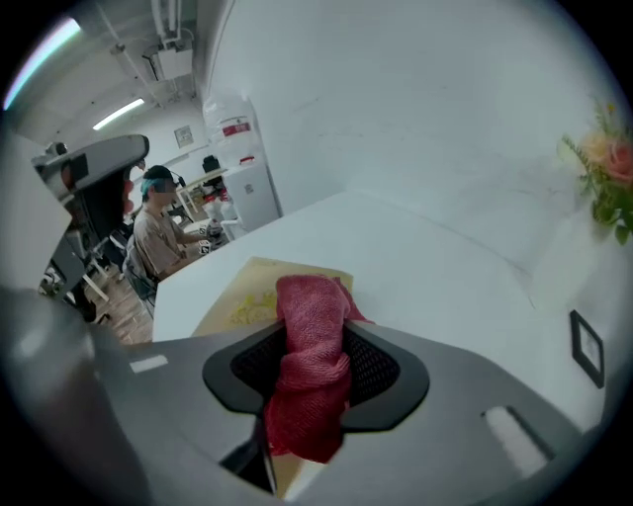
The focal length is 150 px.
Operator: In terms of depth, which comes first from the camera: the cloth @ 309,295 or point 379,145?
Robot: the cloth @ 309,295
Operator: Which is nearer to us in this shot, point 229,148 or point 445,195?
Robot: point 445,195
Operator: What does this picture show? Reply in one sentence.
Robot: A gripper holds a bunched-up red cloth over a white table, with a person in a cap sitting in the background and flowers off to the right.
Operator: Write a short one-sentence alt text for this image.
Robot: Fisheye view of a gripper holding a red cloth at a white table in a workspace.
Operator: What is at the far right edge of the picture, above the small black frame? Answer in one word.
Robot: Flowers
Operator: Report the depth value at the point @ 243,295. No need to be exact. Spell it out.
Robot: sixteen centimetres
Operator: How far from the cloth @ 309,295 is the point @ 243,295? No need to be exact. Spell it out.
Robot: eleven centimetres
